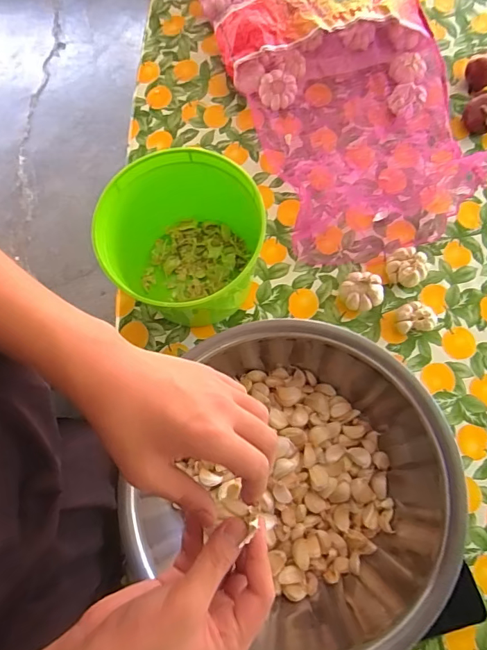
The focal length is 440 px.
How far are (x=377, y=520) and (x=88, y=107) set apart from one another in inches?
65.58

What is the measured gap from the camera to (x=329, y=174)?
72.6 centimetres

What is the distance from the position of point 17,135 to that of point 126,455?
1.72m

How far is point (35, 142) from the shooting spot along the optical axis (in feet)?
5.29

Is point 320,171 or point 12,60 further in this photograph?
point 12,60

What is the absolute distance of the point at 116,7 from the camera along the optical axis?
1.74m

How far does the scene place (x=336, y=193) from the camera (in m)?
0.72

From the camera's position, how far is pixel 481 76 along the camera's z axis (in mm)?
744

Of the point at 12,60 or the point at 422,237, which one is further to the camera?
the point at 12,60

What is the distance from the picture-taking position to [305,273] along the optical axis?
68.9 centimetres

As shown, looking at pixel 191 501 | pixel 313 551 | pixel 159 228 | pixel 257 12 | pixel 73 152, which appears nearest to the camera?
pixel 191 501

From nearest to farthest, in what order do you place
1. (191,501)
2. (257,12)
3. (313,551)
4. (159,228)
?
(191,501)
(313,551)
(159,228)
(257,12)

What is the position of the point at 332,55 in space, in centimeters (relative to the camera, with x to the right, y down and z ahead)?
(15.9, -47.8, 78.6)

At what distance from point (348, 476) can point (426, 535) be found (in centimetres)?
12.7

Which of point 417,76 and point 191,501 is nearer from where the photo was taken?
point 191,501

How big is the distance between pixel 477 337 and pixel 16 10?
2080 mm

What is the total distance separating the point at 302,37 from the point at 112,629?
0.82m

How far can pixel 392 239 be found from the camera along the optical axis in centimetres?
69.5

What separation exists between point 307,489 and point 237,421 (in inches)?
11.82

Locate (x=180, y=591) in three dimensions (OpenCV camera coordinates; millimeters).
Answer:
(-41, 174, 289)

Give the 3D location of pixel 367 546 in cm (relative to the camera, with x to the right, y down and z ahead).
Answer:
(15.3, 27.4, 54.7)

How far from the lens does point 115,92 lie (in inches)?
64.63

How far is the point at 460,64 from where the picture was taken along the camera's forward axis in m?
0.78
